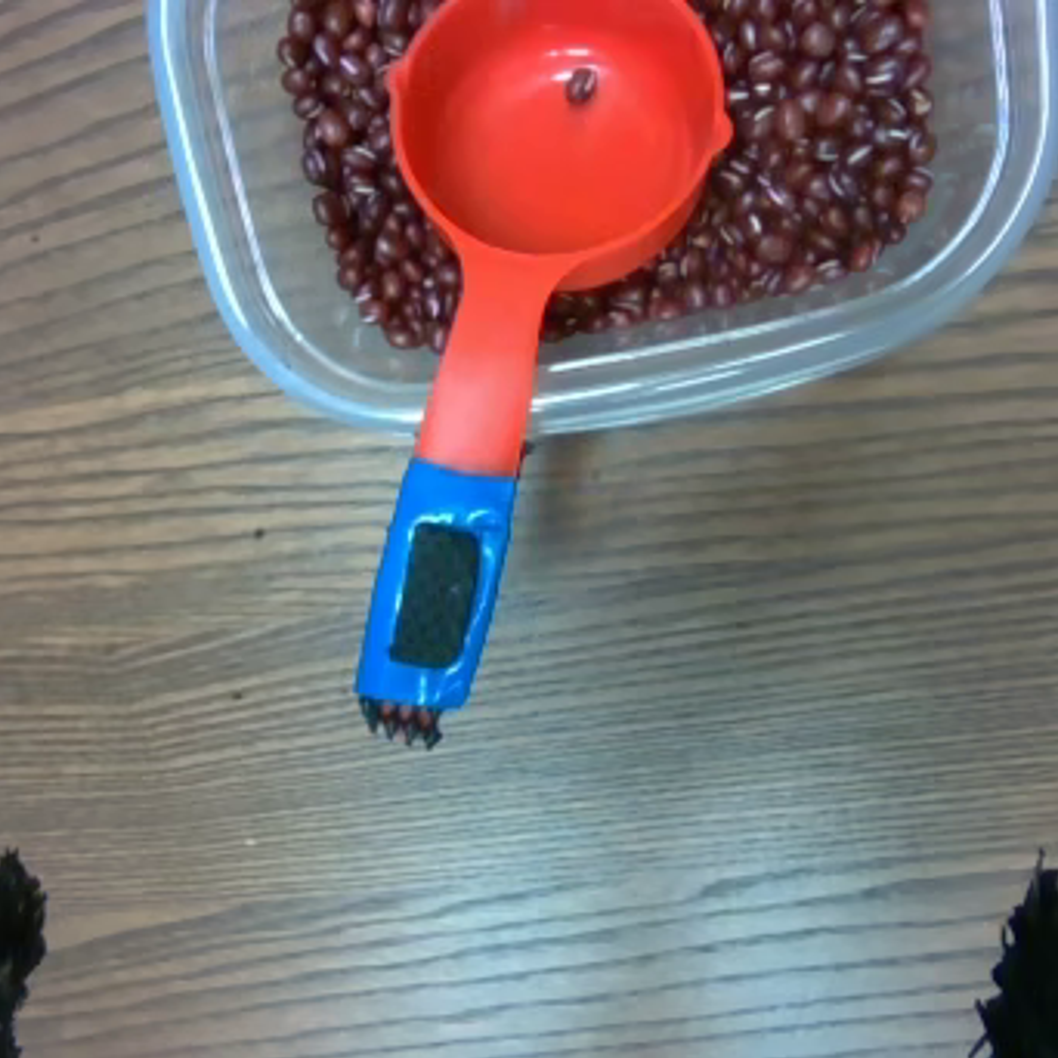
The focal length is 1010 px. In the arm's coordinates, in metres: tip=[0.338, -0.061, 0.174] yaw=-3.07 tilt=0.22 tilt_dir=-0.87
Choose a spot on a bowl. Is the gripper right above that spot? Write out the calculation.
Bowl: at (666, 369)
Spot straight below the gripper: (623, 513)
Offset right in the image ≈ 0.010 m
Offset up in the image ≈ 0.043 m
Image right, in the arm's axes = (cos(yaw), sin(yaw)) = (cos(-3.07), sin(-3.07)) = (-0.997, -0.072)
Image up, in the arm's axes = (-sin(yaw), cos(yaw)) = (0.072, -0.997)
Move = offset right × image right + offset up × image up = 0.010 × (-0.997, -0.072) + 0.043 × (0.072, -0.997) = (-0.007, -0.044) m
New position = tip + move = (0.338, -0.061) + (-0.007, -0.044) = (0.331, -0.105) m
Length of the move = √((-0.007)² + (-0.044)²) = 0.045 m
Lined up (within 0.02 m)? 0.045 ≥ 0.02, so no
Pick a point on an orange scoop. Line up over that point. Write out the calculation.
Orange scoop: at (555, 171)
Spot straight below the gripper: (623, 513)
Offset right in the image ≈ -0.013 m
Offset up in the image ≈ 0.081 m
Image right, in the arm's axes = (cos(yaw), sin(yaw)) = (cos(-3.07), sin(-3.07)) = (-0.997, -0.072)
Image up, in the arm's axes = (-sin(yaw), cos(yaw)) = (0.072, -0.997)
Move = offset right × image right + offset up × image up = -0.013 × (-0.997, -0.072) + 0.081 × (0.072, -0.997) = (0.019, -0.080) m
New position = tip + move = (0.338, -0.061) + (0.019, -0.080) = (0.357, -0.141) m
Length of the move = √(0.019² + (-0.080)²) = 0.082 m
Lined up already (within 0.02 m)? 0.082 ≥ 0.02, so no
